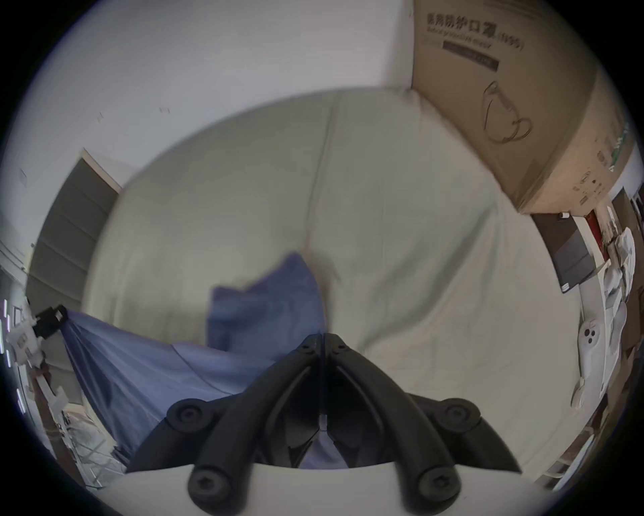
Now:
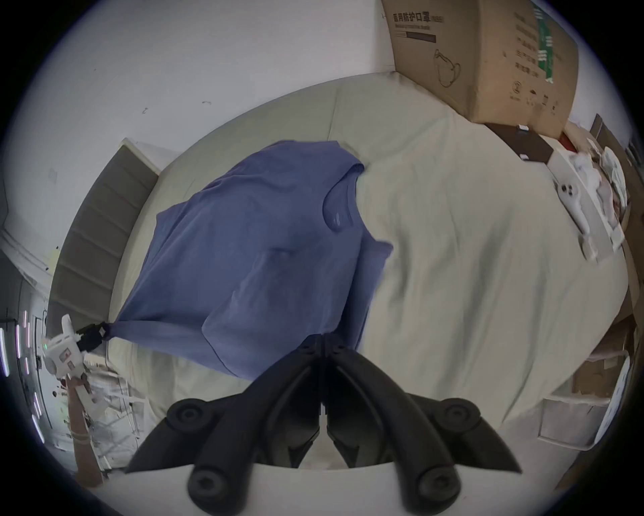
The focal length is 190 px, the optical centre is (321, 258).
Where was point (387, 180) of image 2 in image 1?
hidden
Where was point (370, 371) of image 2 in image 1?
on the gripper
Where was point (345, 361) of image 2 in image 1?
on the gripper
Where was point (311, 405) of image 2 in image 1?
on the gripper
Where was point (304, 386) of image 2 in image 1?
on the gripper
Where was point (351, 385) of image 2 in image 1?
on the gripper
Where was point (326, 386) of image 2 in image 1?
on the gripper
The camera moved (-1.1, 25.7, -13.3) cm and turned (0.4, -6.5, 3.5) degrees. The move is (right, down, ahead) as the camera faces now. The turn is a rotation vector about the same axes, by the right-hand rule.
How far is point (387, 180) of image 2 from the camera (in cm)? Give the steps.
Same point in image 1: hidden, so can't triangulate
Depth by eye ≈ 28.9 cm
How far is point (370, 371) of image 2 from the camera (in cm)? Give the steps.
Same point in image 1: it moves with the camera, so can't triangulate
Depth by eye ≈ 6.9 cm
